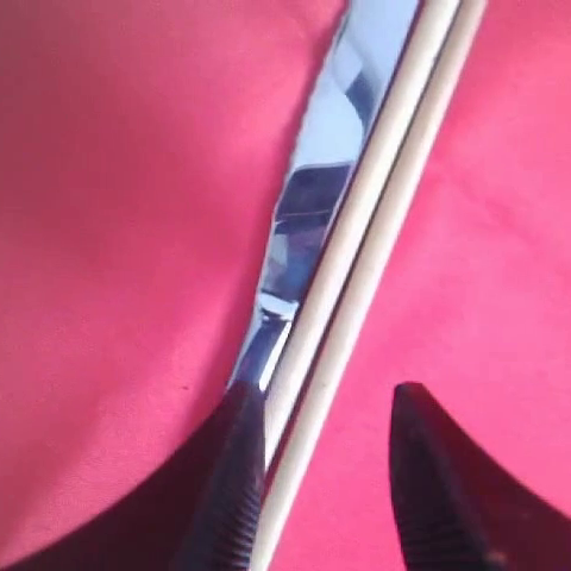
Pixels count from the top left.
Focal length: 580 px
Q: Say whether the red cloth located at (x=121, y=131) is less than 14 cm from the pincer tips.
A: yep
